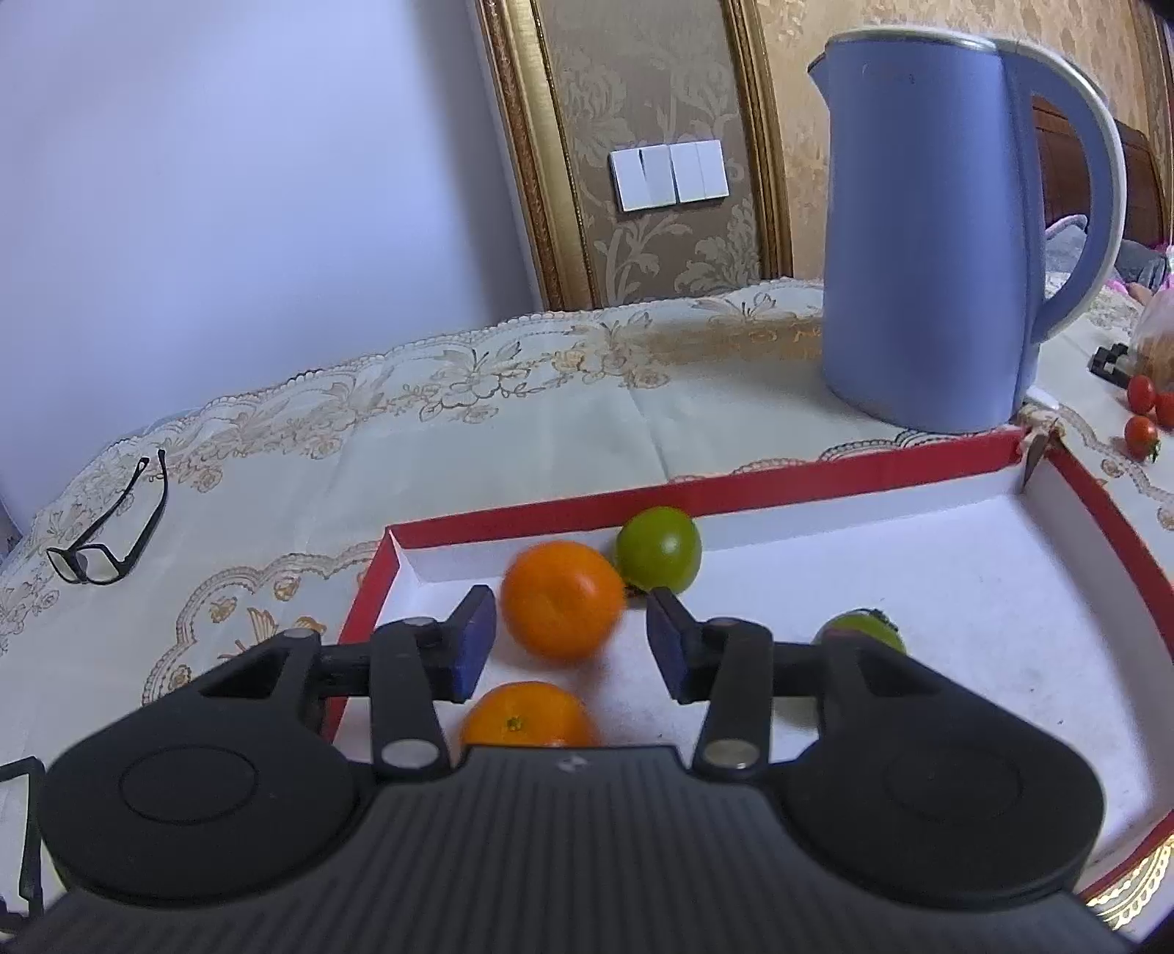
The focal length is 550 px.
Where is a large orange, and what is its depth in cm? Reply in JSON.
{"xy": [560, 591], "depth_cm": 19.0}
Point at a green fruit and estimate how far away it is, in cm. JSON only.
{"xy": [658, 544], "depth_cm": 20.0}
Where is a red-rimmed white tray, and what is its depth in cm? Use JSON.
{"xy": [902, 534], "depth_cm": 20.8}
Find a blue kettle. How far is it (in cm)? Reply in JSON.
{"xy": [939, 316], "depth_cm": 23.6}
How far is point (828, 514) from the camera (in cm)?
21.8
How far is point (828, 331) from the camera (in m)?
0.316
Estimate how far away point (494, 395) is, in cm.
39.8
